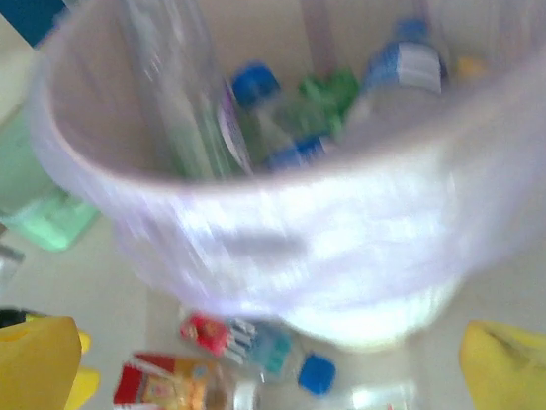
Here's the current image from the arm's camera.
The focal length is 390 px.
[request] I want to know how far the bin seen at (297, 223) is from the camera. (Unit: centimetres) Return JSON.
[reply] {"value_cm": 12.3}
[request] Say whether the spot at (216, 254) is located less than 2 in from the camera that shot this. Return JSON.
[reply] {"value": false}
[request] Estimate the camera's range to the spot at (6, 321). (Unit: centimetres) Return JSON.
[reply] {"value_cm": 32.8}
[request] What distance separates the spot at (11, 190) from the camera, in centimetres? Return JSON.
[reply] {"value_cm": 51.2}
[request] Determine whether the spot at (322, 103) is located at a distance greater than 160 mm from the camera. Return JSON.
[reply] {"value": true}
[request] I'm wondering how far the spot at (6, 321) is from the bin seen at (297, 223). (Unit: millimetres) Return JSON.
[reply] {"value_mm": 326}
